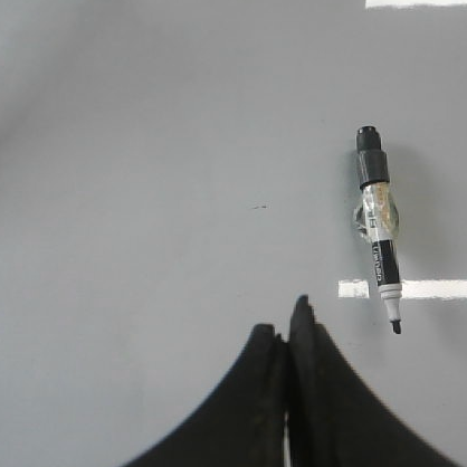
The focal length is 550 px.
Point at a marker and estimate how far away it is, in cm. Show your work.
Pixel: (378, 207)
Endpoints: (366, 126), (398, 332)
Span in the image = √((398 - 366)² + (332 - 126)²) = 208 px
Physical span ≈ 13.7 cm
Distance from the camera = focal length × physical span / span in the image = 550 × 13.7 / 208 = 36.2 cm
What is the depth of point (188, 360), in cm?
36.2
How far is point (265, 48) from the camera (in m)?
0.40
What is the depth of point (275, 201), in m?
0.38
